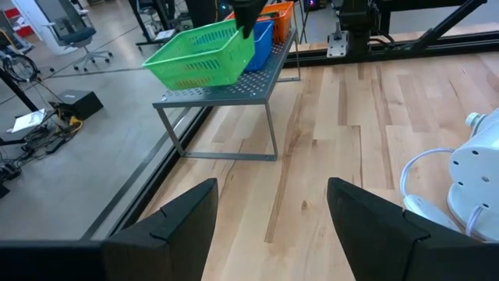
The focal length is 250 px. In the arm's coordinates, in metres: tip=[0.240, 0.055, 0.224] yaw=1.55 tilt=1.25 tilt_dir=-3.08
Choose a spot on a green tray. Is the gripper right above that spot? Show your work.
Green tray: pixel (205, 57)
Where the gripper would land: below the picture
Offset right in the picture ≈ -0.082 m
Offset up in the picture ≈ 0.266 m
Picture right, in the arm's axes = (cos(yaw), sin(yaw)) = (cos(1.55), sin(1.55)) = (0.021, 1.000)
Picture up, in the arm's axes = (-sin(yaw), cos(yaw)) = (-1.000, 0.021)
Move = offset right · picture right + offset up · picture up = -0.082 · (0.021, 1.000) + 0.266 · (-1.000, 0.021) = (-0.268, -0.076) m
Target = tip + move = (0.240, 0.055) + (-0.268, -0.076) = (-0.028, -0.021) m
Length of the move = √((-0.268)² + (-0.076)²) = 0.279 m
Lined up (within 0.02 m)? 0.279 ≥ 0.02, so no
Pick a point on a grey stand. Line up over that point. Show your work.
Grey stand: pixel (250, 92)
Where the gripper would land: below the picture
Offset right in the picture ≈ -0.037 m
Offset up in the picture ≈ 0.293 m
Picture right, in the arm's axes = (cos(yaw), sin(yaw)) = (cos(1.55), sin(1.55)) = (0.021, 1.000)
Picture up, in the arm's axes = (-sin(yaw), cos(yaw)) = (-1.000, 0.021)
Move = offset right · picture right + offset up · picture up = -0.037 · (0.021, 1.000) + 0.293 · (-1.000, 0.021) = (-0.294, -0.031) m
Target = tip + move = (0.240, 0.055) + (-0.294, -0.031) = (-0.054, 0.024) m
Length of the move = √((-0.294)² + (-0.031)²) = 0.296 m
Already lined up (within 0.02 m)? 0.296 ≥ 0.02, so no
